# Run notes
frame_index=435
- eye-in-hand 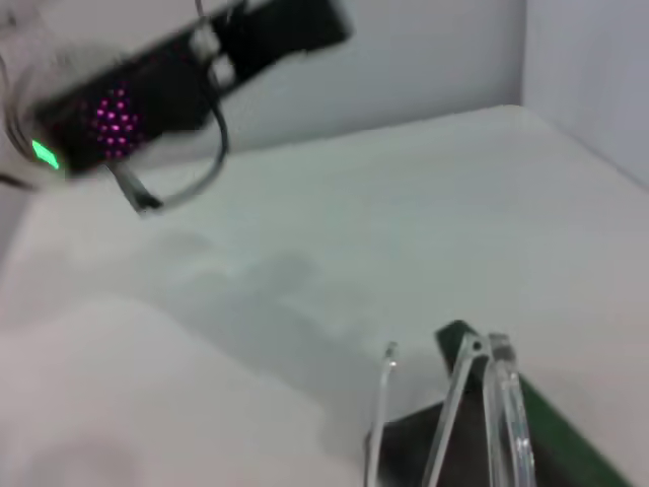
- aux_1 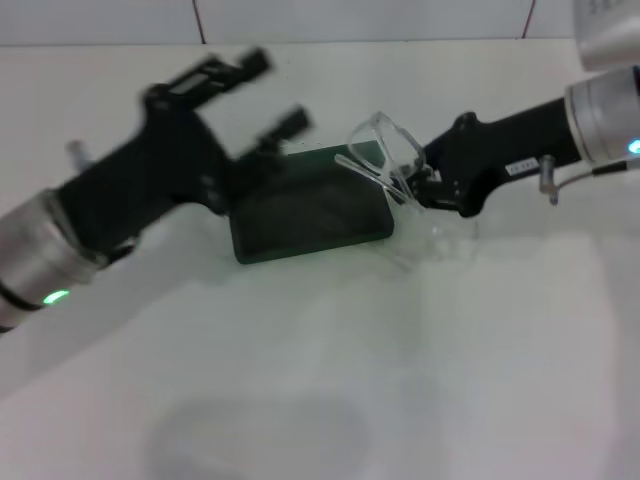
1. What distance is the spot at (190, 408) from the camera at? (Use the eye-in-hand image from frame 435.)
38.7 centimetres
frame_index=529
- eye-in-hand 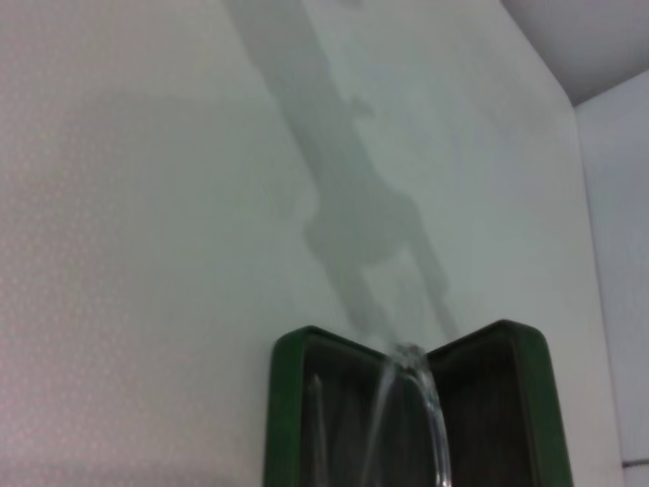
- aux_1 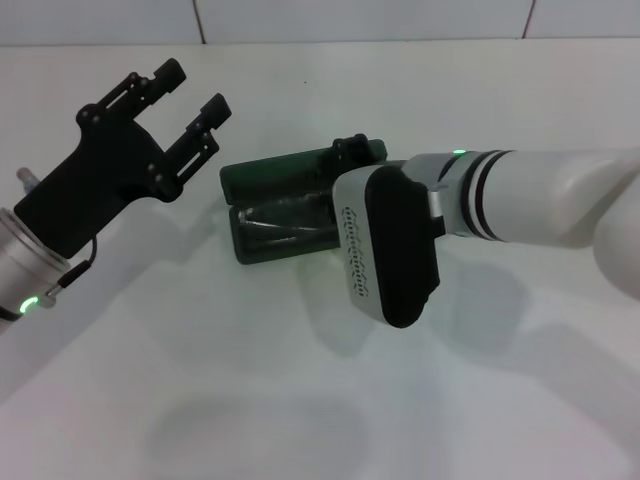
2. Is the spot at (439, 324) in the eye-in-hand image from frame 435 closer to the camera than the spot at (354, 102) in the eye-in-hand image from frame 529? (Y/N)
N
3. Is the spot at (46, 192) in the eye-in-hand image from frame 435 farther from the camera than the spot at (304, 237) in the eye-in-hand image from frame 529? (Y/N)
Y
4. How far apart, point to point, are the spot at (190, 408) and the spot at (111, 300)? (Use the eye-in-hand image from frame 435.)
14.5 centimetres
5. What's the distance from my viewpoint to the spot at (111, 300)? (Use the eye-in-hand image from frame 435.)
48.8 centimetres
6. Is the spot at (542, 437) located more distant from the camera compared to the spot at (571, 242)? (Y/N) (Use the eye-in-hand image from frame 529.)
N
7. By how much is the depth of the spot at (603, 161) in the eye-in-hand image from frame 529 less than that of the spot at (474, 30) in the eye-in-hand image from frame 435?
12.6 centimetres
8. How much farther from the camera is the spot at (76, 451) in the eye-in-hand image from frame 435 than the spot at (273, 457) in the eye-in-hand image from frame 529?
16.3 centimetres
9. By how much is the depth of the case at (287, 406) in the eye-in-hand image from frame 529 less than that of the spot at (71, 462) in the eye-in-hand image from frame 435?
15.2 centimetres
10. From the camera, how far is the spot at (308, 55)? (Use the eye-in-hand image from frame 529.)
30.6 centimetres
